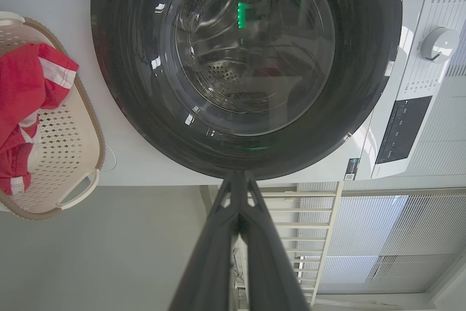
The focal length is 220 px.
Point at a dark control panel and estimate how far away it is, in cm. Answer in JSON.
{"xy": [403, 127], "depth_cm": 47.7}
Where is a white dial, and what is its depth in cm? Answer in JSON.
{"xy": [437, 44], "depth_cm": 36.4}
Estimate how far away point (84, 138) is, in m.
0.482
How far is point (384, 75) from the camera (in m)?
0.351
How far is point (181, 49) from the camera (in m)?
0.414
